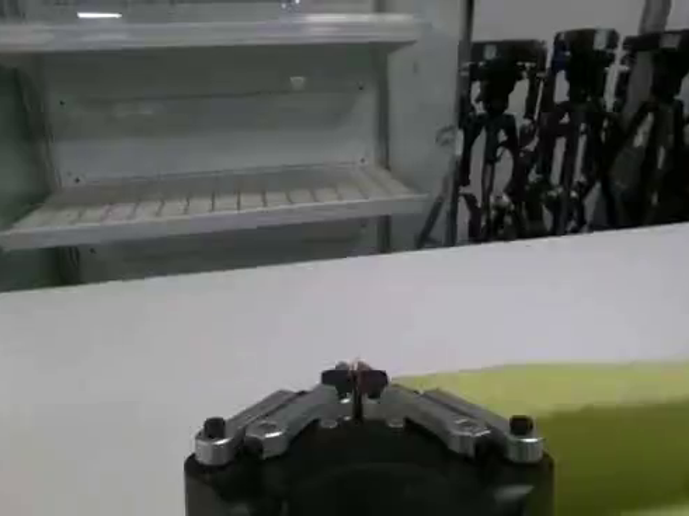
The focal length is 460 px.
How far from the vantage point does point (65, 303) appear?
0.478 metres

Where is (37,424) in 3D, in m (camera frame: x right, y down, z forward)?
(-0.216, 0.117, 0.312)

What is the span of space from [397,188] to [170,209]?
532 mm

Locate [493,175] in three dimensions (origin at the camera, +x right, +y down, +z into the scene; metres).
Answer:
(0.373, -0.207, 1.185)

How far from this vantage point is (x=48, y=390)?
0.345 m

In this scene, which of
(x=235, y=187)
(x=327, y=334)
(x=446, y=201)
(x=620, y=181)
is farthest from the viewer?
(x=620, y=181)

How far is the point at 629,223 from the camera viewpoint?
4.839ft

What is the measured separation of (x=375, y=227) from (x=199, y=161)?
0.542 meters

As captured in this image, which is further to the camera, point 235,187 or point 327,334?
point 235,187

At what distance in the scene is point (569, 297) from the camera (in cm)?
48.2

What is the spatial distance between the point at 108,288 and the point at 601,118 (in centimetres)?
140.4

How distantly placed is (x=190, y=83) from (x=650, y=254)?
1090mm

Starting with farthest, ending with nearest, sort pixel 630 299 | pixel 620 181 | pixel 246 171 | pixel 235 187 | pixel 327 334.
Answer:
pixel 620 181 > pixel 246 171 > pixel 235 187 > pixel 630 299 > pixel 327 334

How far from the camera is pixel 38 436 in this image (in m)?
0.301

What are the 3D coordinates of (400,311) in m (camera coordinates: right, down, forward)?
(0.055, 0.053, 0.459)

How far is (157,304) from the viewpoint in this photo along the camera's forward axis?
0.474m

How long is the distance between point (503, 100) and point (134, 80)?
92.9 centimetres

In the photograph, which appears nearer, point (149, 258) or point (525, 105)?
point (525, 105)

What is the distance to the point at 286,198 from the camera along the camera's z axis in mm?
1069

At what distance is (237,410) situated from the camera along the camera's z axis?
32.8 centimetres

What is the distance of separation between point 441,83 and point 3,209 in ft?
3.123

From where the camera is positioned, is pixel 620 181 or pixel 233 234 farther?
pixel 620 181

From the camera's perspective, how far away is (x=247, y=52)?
1208 millimetres
